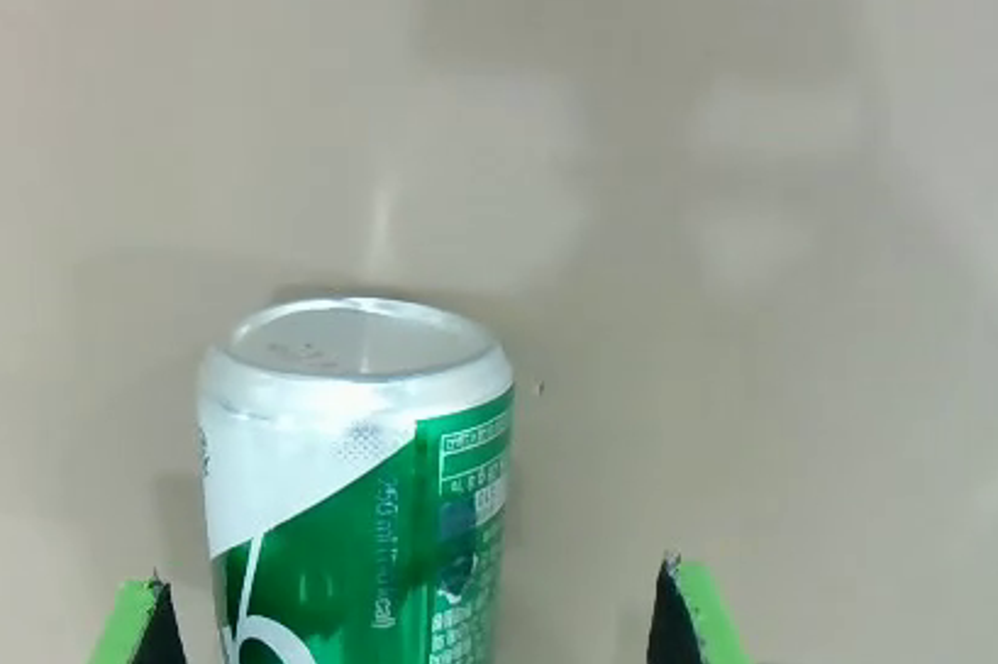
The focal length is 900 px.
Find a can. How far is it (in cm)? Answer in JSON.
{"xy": [352, 413], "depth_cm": 13.6}
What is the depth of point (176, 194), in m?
0.179
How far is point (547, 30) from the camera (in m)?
0.158
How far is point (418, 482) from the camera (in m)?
0.140
